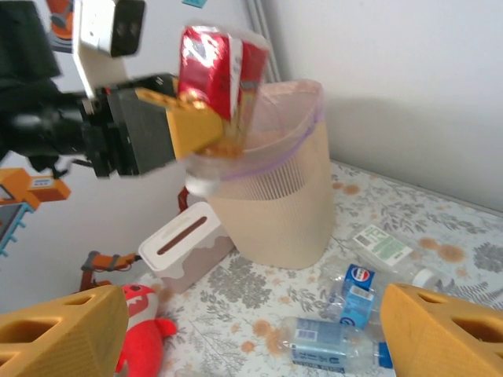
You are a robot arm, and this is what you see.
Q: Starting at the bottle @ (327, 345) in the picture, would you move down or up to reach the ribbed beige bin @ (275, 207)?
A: up
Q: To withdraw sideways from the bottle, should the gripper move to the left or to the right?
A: left
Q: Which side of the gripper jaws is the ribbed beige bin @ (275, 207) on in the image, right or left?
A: right
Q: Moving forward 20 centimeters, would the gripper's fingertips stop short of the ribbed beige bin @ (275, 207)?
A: yes
